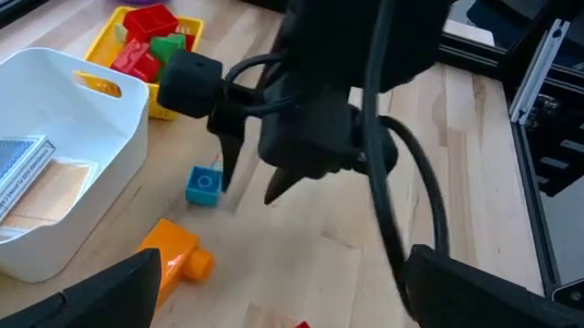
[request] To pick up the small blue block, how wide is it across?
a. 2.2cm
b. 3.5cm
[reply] b
